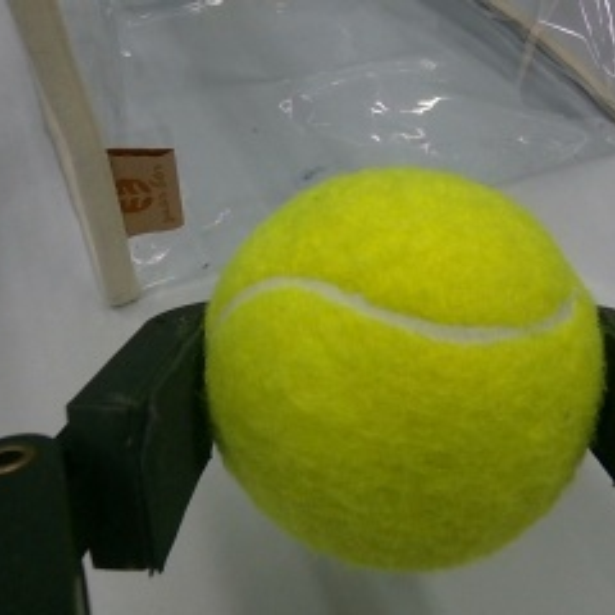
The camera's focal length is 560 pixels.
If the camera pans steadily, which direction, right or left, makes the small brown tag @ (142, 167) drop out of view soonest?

right

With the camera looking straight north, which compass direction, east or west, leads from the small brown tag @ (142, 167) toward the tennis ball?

east

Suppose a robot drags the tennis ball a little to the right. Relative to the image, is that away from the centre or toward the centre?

away from the centre

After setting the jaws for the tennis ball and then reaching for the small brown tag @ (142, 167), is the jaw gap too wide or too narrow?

too wide

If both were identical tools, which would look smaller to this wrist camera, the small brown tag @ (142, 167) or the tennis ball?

the small brown tag

